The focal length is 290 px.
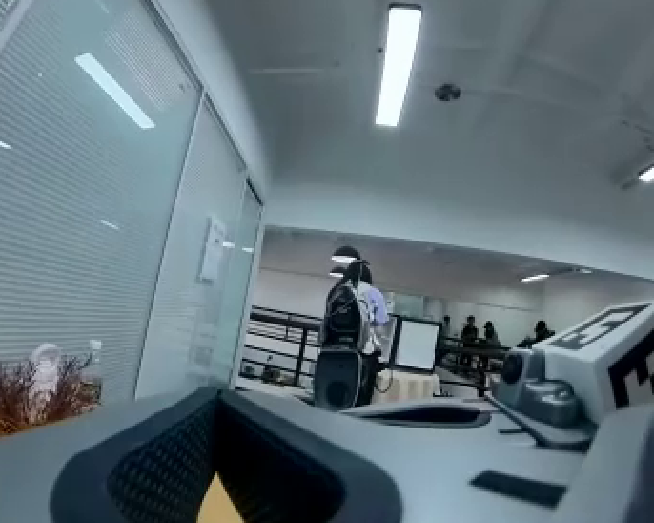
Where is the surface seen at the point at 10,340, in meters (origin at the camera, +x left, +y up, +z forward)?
(0.856, -0.248, 0.468)

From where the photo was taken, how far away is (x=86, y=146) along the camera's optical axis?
26.93 inches

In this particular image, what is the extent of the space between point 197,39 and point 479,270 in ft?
17.972

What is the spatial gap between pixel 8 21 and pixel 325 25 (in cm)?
259.4

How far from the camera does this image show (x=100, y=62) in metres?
0.660

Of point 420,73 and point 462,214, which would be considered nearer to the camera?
point 420,73

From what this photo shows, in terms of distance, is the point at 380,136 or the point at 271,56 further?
the point at 380,136

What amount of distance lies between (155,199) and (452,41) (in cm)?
295.8

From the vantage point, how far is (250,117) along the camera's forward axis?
2.392m

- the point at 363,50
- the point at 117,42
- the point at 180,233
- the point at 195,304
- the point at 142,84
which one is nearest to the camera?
the point at 117,42

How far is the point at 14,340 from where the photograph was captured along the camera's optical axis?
1.582ft

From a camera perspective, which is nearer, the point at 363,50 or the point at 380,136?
the point at 363,50

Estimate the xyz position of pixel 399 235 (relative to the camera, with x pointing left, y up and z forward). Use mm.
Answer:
(-868, 300, 3606)

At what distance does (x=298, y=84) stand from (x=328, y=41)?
664 millimetres

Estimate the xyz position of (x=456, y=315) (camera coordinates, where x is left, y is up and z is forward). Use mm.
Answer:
(-2356, -955, 5375)

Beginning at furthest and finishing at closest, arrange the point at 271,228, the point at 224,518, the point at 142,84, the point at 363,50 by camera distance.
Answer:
the point at 271,228 > the point at 363,50 > the point at 142,84 > the point at 224,518

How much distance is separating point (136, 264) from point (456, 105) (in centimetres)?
371.6

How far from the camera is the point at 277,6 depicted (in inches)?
78.78

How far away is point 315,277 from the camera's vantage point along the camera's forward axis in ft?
17.178

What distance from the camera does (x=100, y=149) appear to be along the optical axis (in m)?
0.753

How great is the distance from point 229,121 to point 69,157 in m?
1.485

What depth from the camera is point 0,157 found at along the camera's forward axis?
386 millimetres

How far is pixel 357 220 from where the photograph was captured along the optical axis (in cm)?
359.9
